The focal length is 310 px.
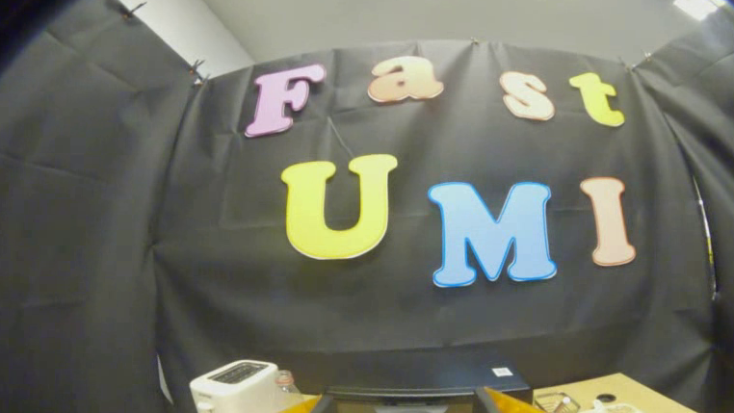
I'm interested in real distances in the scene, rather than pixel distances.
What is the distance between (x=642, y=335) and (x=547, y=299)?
0.449 meters

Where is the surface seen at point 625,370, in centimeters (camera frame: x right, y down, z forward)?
(87.0, 57.4, 60.8)

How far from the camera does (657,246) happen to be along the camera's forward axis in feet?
2.333

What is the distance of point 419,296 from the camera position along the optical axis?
0.810 m

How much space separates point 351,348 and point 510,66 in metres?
1.269

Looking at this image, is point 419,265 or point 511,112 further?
point 511,112

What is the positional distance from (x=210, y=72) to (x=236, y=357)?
5.667 feet

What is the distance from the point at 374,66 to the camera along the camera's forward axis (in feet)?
3.577

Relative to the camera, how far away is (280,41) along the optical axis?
2.115 metres

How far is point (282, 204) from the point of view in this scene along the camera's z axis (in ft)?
3.100

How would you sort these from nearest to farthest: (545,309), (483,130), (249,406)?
1. (249,406)
2. (545,309)
3. (483,130)

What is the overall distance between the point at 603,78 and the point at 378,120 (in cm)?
105.3

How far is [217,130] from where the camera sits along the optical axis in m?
1.094

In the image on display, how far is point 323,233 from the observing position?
0.888 m

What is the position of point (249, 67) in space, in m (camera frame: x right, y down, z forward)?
(-0.546, -0.749, 1.217)

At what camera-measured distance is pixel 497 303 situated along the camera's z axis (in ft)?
2.501

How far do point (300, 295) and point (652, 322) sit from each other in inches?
47.63

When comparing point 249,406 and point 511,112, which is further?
point 511,112

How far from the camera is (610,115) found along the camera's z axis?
2.950 ft

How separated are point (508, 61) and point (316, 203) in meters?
0.968

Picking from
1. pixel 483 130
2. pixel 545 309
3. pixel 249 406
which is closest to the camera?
pixel 249 406

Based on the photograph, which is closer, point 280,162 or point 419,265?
point 419,265

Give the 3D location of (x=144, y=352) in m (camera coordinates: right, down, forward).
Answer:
(-0.740, 0.473, 0.685)
